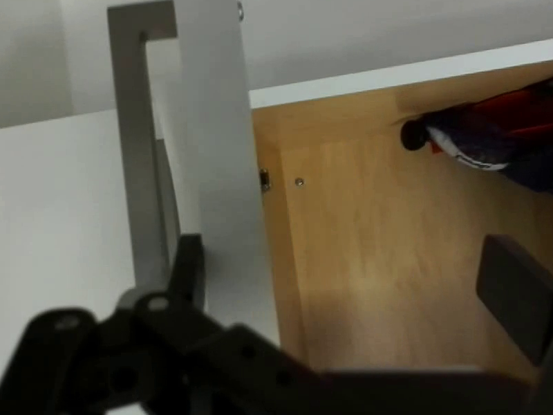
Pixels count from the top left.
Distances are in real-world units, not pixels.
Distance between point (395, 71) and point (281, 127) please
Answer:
Somewhere around 161 millimeters.
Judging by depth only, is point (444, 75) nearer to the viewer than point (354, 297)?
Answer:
Yes.
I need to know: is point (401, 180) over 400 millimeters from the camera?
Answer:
Yes.
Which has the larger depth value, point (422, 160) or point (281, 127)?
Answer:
point (422, 160)
